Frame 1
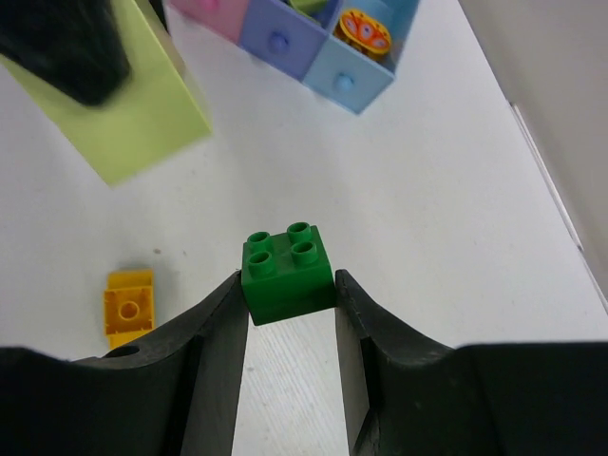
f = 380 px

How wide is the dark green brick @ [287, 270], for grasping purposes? 3.1 cm.
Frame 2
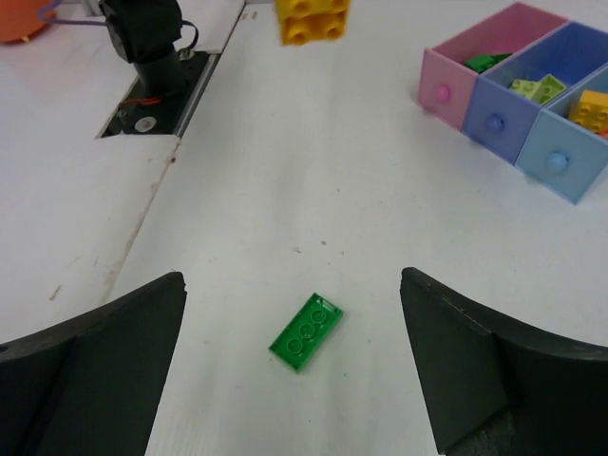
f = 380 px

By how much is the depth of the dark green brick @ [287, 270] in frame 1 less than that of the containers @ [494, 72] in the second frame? 27.1 cm.
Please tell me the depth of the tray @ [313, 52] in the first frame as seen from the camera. 35.7 cm.
